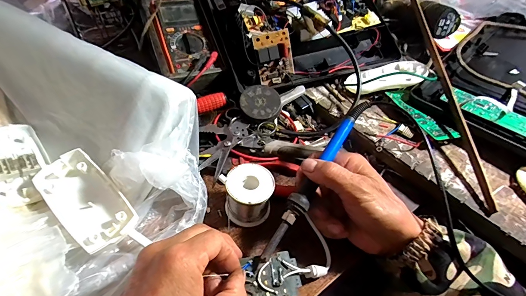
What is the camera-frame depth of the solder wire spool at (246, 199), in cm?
32.6
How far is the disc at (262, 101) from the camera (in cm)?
40.9
